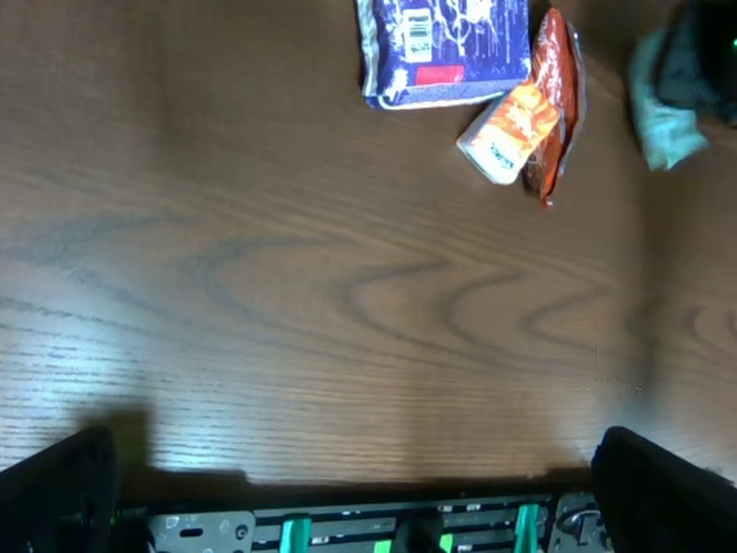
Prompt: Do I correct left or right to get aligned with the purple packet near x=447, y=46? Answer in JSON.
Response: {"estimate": "right"}

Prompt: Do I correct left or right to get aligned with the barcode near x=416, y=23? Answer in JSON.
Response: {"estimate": "right"}

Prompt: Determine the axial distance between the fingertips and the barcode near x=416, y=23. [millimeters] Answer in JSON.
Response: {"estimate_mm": 308}

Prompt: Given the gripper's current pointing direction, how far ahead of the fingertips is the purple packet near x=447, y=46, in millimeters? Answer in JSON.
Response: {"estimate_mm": 312}

